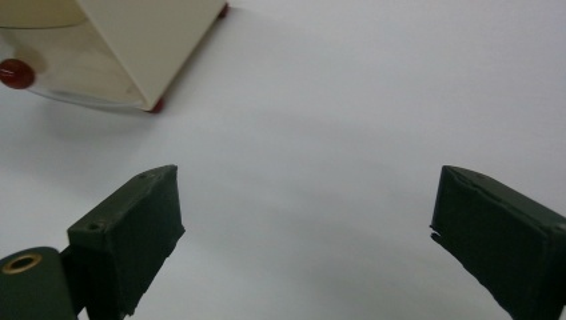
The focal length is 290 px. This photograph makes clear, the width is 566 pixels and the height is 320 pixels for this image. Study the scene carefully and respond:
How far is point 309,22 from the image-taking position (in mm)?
255

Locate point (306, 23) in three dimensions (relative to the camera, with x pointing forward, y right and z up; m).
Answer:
(0.254, 0.021, 0.120)

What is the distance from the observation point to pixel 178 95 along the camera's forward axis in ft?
0.738

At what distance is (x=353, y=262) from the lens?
0.144m

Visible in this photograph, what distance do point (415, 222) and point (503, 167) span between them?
6.2 cm

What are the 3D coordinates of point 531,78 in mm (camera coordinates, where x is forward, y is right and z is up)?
(192, 166, 54)

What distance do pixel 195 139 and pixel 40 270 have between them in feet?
0.490

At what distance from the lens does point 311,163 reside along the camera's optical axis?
0.178 meters

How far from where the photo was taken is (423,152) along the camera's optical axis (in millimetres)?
172

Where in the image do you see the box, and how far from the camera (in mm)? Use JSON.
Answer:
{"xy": [140, 40], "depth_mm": 180}

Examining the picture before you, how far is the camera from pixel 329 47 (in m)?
0.234

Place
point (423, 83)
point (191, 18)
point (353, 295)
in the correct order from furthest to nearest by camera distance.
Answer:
point (191, 18) > point (423, 83) > point (353, 295)

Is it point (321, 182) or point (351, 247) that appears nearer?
point (351, 247)

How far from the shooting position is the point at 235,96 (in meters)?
0.217

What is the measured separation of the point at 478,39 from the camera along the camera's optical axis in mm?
217

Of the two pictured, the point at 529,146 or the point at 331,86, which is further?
the point at 331,86

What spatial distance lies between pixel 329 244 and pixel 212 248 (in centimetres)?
6.2

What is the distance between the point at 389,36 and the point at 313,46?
61mm
